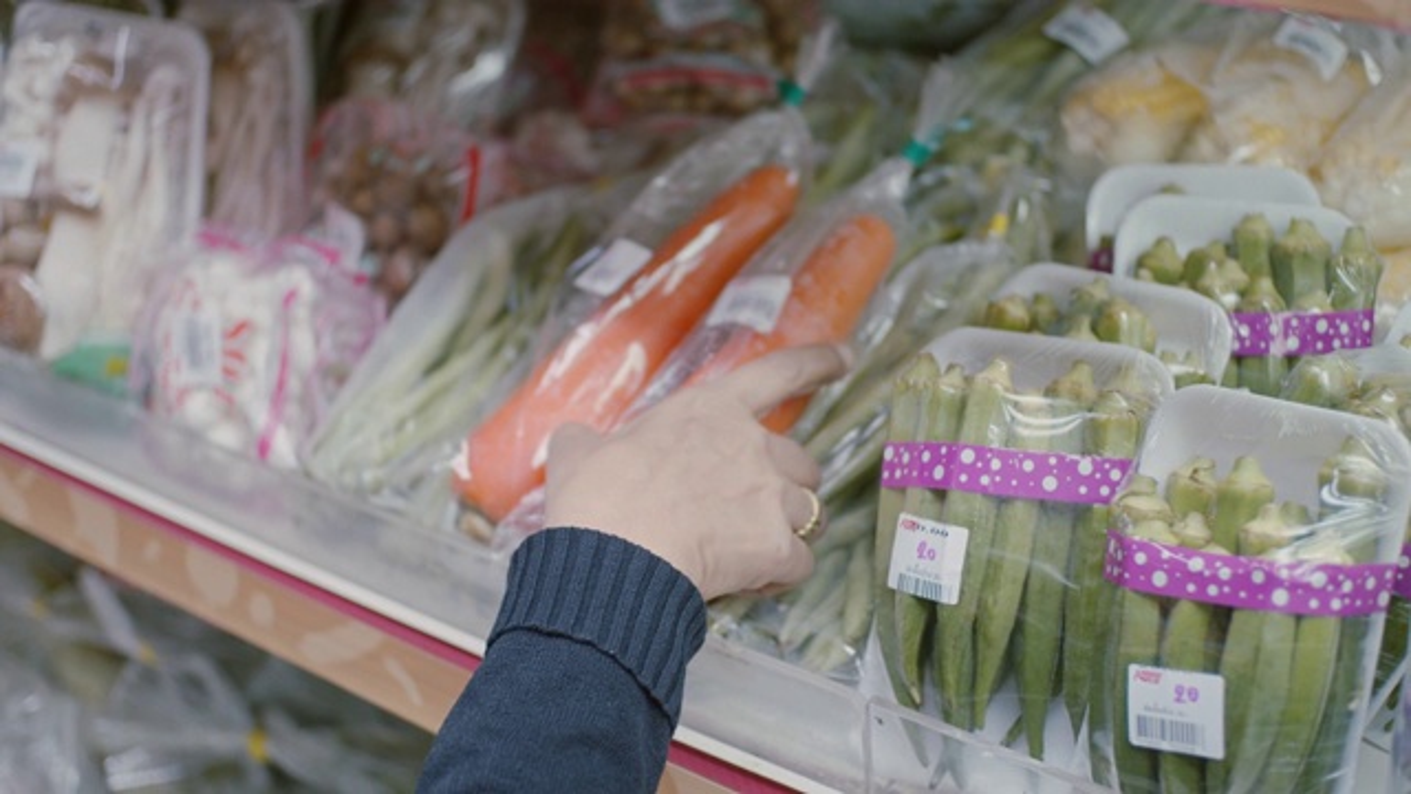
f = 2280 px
How far is the okra pod located at (1050, 565) from me, looking through this camera? Write numbers in words. ninety centimetres
How far is the packaged okra tray located at (1004, 528) from me, looking through this camera? Write numbers in words. ninety-one centimetres
How far is the sweater cuff from me, looking through this camera? Write numbers in words. ninety centimetres
How far is the spot at (1076, 56) from me, looking through this camera? Write numbers in words. one hundred twenty-eight centimetres
How far is the spot at (1354, 195) from me, looking through this camera? Write numbers in words. one hundred six centimetres
How far is the price tag with text located at (1176, 711) from me, looking through this camera? Write numbers in words. eighty-four centimetres
how far is the packaged okra tray located at (1004, 528) from the okra pod located at (1050, 565) in real life
Write numbers in words. two centimetres
